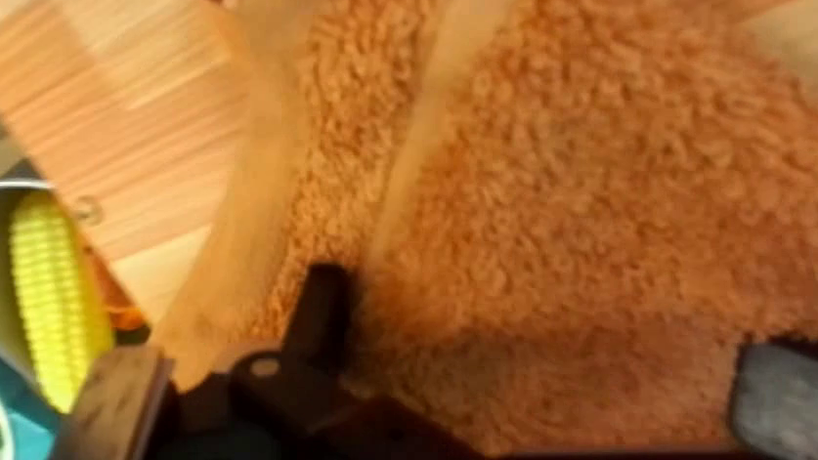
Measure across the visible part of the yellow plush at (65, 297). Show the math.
Physical span ≈ 3.2 cm
Edges: (19, 310), (99, 289)
Span in the image = √((99 - 19)² + (310 - 289)²) = 83 px
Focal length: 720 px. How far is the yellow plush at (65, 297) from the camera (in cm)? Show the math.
Distance = focal length · physical span / span in the image = 720 · 3.2 / 83 = 27.8 cm
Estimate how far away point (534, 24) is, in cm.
11.3
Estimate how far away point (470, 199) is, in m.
0.12
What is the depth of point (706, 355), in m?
0.12
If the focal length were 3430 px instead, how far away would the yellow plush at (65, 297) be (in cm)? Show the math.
Distance = focal length · physical span / span in the image = 3430 · 3.2 / 83 = 132.2 cm
